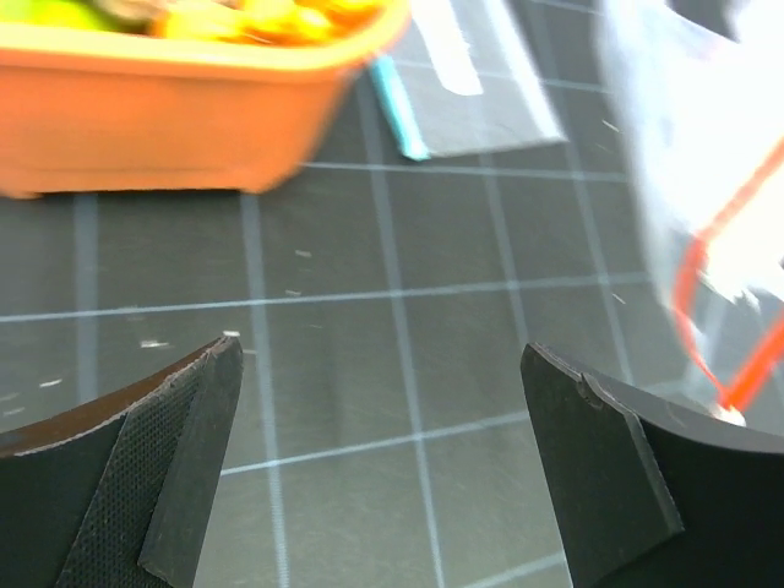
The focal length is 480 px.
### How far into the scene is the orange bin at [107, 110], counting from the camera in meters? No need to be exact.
0.21

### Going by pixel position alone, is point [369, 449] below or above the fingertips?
below

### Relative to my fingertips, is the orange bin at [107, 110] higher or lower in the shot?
higher

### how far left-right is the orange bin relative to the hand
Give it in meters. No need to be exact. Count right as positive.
-0.12

